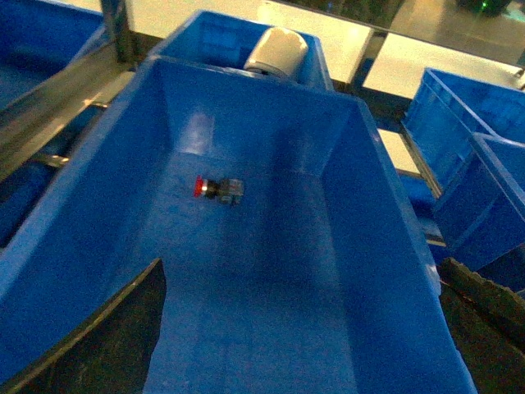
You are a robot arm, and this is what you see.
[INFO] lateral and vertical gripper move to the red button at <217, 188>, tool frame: left 8.8cm, then down 18.2cm
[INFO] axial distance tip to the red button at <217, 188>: 40.1cm
